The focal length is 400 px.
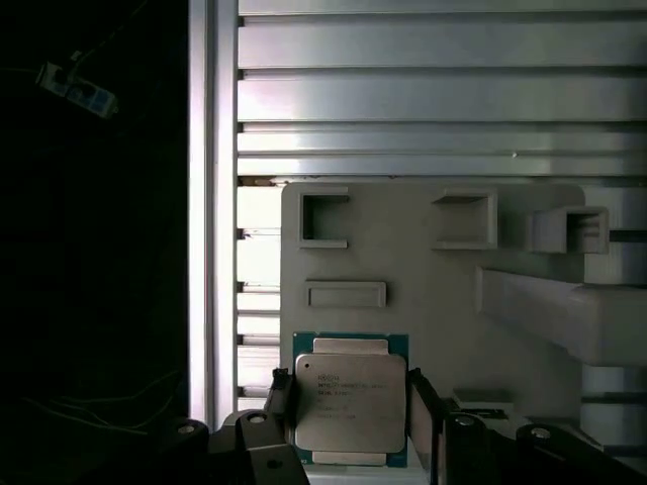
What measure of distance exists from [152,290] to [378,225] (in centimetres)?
99.8

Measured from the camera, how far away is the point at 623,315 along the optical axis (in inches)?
5.81

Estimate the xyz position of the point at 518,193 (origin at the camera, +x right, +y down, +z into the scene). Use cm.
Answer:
(14.1, -4.1, 28.5)

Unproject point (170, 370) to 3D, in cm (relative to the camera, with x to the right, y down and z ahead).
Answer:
(-43.2, 34.3, 113.8)

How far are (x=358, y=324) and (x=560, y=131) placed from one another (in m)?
0.203

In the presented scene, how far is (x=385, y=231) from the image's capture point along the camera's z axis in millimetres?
289

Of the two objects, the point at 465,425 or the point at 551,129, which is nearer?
the point at 465,425

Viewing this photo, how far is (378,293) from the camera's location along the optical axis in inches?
10.97

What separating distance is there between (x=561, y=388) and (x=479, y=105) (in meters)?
0.213

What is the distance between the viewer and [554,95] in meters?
0.287

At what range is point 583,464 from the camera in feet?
0.298

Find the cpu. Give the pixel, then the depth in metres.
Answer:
[351,405], 0.152 metres

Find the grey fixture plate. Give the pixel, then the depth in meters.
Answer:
(404, 254), 0.288 meters

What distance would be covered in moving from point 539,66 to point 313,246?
0.697 feet

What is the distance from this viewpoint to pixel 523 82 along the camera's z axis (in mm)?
288

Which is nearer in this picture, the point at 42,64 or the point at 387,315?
the point at 387,315

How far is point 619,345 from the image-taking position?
148 mm

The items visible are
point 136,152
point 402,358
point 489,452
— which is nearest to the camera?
point 489,452

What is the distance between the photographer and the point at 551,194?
28.5cm
